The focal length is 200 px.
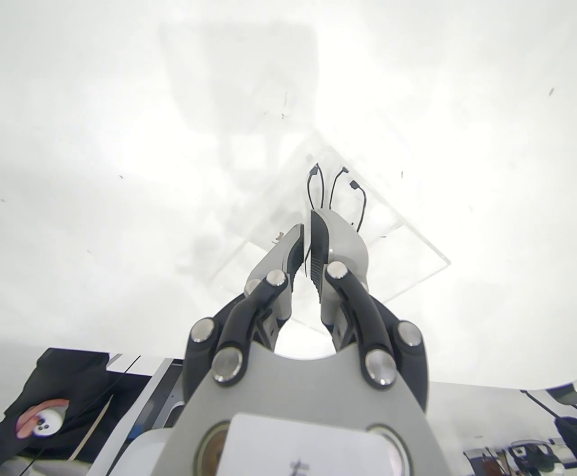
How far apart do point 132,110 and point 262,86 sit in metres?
0.065

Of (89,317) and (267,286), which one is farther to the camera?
(89,317)

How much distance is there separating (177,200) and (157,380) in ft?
1.857

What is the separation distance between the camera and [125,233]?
13.8 cm

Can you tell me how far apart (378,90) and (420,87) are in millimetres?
20

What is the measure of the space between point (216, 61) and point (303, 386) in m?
0.128

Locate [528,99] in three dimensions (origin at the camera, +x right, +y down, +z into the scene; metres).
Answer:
(0.114, -0.062, 0.102)

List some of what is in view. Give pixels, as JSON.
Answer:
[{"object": "clear plate", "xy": [408, 253]}]

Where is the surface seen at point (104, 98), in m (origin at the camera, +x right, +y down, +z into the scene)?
(-0.096, -0.059, 0.096)

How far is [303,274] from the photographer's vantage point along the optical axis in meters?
0.164

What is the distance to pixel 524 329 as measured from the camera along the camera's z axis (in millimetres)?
226

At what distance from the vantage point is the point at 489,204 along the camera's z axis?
0.442ft

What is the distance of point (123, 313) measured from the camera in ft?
0.608

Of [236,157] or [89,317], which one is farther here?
[89,317]

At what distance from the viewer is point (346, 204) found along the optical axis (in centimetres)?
13.1

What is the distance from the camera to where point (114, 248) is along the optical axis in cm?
14.5

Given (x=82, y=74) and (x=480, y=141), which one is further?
(x=480, y=141)

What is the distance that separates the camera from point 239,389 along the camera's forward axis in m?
0.054
